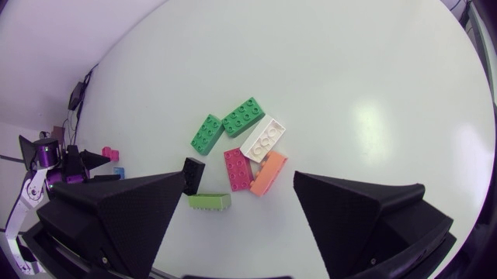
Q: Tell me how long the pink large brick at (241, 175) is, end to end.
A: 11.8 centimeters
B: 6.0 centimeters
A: B
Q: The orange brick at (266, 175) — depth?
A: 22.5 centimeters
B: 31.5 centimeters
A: A
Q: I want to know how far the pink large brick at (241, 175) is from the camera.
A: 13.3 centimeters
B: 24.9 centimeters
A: B
